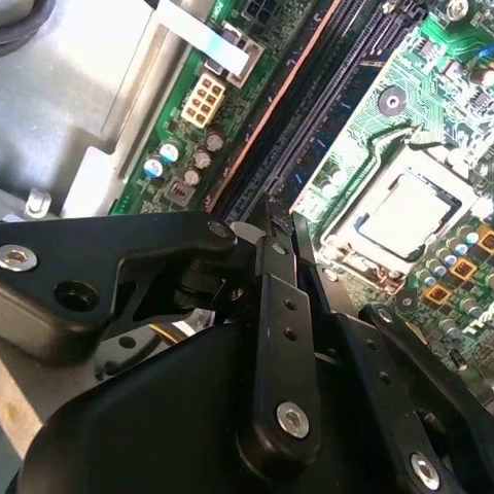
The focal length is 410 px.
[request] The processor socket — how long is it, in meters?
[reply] I'd say 0.067 m.
